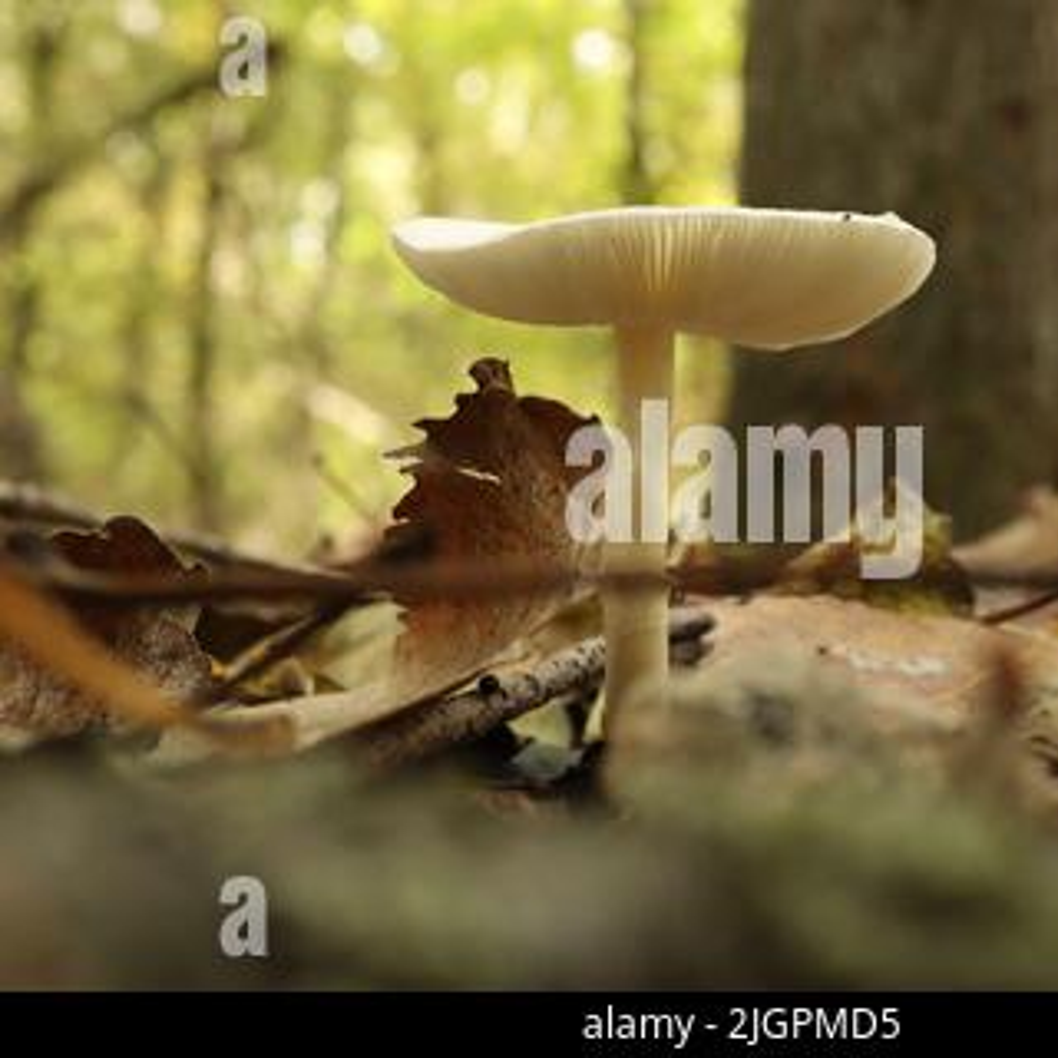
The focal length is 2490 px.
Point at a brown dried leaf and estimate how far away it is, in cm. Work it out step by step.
Position in the image: (457, 527)
Opposite edges: (305, 748), (560, 405)
Size in pixels = sqrt((560 - 305)^2 + (748 - 405)^2) = 427 px
True size ≈ 6.0 cm
Distance from the camera = focal length * true size / size in pixels = 2490 * 6.0 / 427 = 35.0 cm
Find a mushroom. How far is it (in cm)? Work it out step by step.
Position in the image: (646, 322)
Opposite edges: (606, 699), (758, 209)
Size in pixels = sqrt((758 - 606)^2 + (699 - 209)^2) = 513 px
True size ≈ 8.5 cm
Distance from the camera = focal length * true size / size in pixels = 2490 * 8.5 / 513 = 41.3 cm
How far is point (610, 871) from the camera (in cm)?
23.4
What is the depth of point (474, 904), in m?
0.230
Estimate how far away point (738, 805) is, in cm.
23.3
